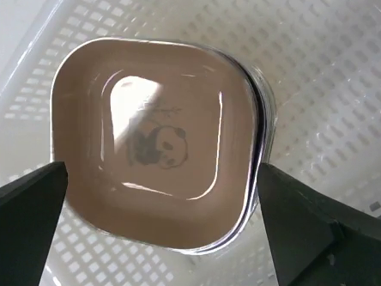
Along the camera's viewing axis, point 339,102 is 10.1 inches out.
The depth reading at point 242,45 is 10.9 inches.
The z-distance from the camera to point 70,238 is 11.4 inches.
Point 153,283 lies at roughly 12.2 inches from the camera.
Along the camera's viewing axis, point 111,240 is 12.3 inches out.
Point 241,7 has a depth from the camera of 10.7 inches.
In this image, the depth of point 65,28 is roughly 9.3 inches.
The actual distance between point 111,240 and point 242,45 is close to 8.2 inches.
